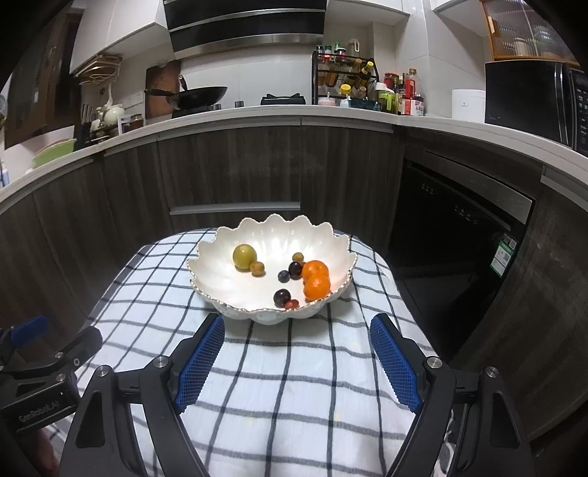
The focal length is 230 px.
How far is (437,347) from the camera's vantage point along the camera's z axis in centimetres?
56.7

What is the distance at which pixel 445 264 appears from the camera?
55.5 centimetres

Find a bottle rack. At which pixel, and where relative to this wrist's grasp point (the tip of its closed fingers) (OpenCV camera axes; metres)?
(346,81), offset (0.252, -0.948, 0.795)

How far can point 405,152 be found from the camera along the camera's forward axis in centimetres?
72.5

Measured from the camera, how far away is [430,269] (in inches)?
25.14

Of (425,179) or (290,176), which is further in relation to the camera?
(290,176)

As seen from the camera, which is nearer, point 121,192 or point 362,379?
point 362,379

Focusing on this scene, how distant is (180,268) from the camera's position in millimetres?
435

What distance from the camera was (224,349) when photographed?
28.5 cm

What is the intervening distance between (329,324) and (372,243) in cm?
75.8

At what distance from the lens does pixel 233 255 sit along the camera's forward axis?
41.9 cm

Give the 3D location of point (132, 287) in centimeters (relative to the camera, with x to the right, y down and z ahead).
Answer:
(-33.9, 7.0, 37.0)

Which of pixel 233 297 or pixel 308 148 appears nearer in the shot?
pixel 233 297

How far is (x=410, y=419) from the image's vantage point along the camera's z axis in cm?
17.6

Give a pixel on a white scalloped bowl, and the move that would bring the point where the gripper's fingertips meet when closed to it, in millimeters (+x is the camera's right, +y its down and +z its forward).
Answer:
[228, 283], offset (-127, 17, 268)

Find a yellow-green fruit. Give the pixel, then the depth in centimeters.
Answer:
(244, 256), 41.2 centimeters

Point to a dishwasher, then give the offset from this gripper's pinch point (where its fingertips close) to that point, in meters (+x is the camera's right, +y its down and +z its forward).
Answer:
(459, 257), offset (0.421, -0.027, 0.353)

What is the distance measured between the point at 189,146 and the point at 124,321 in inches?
27.84

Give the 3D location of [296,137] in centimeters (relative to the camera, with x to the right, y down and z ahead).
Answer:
(-0.5, -42.5, 75.0)

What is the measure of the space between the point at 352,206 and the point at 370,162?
0.196m

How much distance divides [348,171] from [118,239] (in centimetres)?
117.6
